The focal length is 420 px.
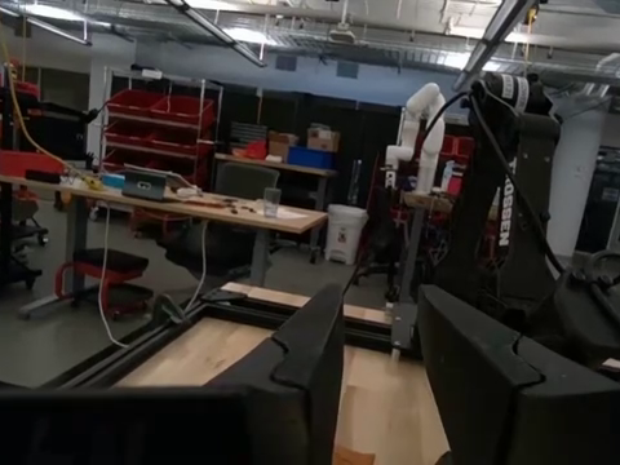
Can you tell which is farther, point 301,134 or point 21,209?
point 301,134

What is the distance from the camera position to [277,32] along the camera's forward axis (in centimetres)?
469.7

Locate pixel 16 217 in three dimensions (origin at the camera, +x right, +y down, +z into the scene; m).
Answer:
(-1.972, -0.100, 2.965)

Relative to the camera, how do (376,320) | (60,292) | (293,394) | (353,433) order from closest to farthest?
(293,394)
(353,433)
(376,320)
(60,292)

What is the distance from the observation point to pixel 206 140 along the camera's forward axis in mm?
4054

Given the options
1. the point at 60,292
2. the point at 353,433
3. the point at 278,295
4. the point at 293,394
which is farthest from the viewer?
the point at 60,292

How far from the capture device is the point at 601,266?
31.9 centimetres

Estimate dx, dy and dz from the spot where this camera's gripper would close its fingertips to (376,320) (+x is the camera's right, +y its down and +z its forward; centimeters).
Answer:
(9.8, 13.4, 61.1)

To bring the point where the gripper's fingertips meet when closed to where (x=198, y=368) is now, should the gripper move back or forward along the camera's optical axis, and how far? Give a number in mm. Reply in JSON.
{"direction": "forward", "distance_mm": 426}

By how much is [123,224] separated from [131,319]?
1739mm

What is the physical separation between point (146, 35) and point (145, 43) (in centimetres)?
10.1

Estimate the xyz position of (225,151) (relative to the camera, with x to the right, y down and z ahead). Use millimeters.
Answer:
(-884, -857, 4528)

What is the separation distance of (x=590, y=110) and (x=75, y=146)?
18.184ft

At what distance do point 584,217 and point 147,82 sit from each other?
5.506m

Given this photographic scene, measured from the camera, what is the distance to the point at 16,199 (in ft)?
9.523

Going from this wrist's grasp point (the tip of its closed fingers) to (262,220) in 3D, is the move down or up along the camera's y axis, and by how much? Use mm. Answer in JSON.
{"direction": "up", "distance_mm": 82}

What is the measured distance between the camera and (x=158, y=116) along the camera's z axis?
159.84 inches

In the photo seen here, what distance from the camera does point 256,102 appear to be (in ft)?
15.412

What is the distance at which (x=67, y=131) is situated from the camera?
114.95 inches

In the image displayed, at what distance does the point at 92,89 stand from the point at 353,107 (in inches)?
127.72

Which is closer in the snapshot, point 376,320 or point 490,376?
point 490,376

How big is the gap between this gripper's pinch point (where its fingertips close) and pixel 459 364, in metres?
0.033

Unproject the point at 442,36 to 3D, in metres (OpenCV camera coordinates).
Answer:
(1.368, -2.017, 4.196)

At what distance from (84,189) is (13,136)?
594mm

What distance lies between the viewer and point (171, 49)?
531.5 cm

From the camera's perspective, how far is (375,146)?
4.437 m

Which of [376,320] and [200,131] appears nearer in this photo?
[376,320]
